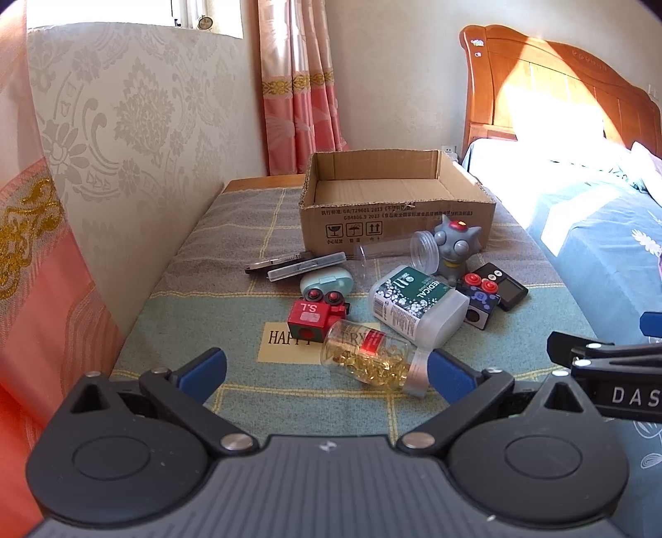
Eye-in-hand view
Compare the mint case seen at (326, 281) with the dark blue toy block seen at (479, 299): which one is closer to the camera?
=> The dark blue toy block
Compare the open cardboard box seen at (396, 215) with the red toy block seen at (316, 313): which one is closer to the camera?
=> The red toy block
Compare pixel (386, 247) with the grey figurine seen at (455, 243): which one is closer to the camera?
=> The grey figurine seen at (455, 243)
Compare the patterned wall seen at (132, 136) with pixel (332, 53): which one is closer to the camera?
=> The patterned wall seen at (132, 136)
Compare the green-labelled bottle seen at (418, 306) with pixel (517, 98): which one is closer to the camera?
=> The green-labelled bottle seen at (418, 306)
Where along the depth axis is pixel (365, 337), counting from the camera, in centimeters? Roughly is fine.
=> 25 centimeters
